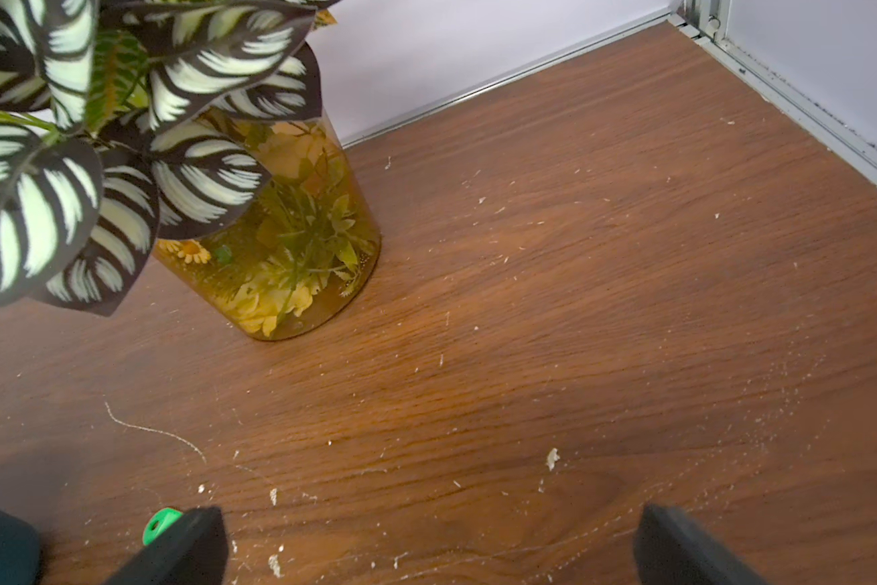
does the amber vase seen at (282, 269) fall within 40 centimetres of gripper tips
Yes
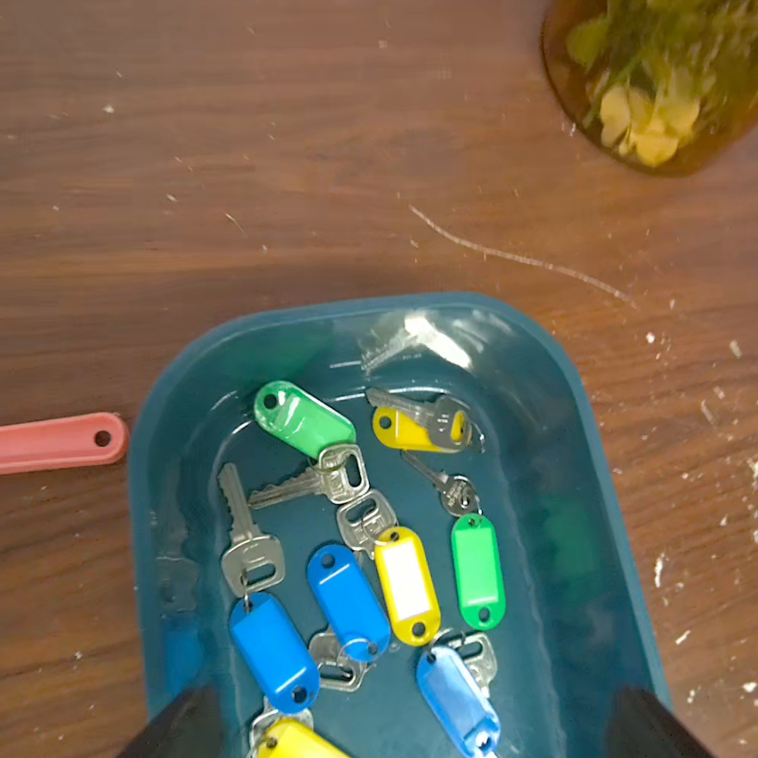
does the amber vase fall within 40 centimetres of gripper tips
Yes
